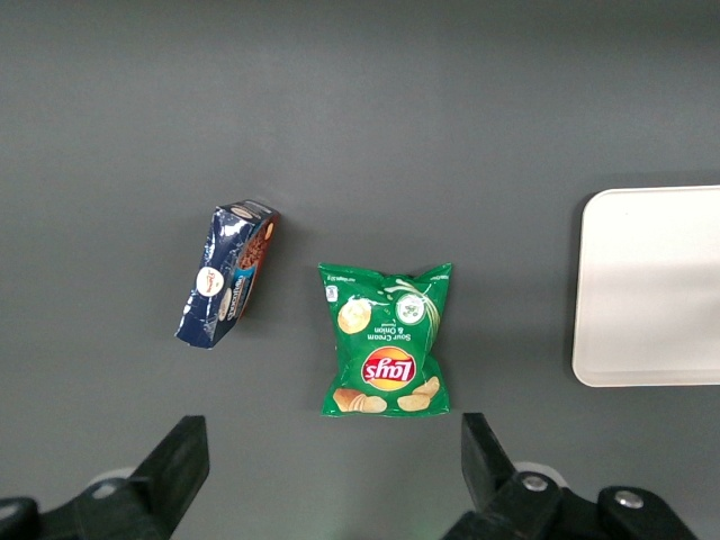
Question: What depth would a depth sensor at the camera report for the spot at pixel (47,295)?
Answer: About 56.6 cm

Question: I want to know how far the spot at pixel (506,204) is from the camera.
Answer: About 53.9 cm

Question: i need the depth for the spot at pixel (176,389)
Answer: About 59.5 cm

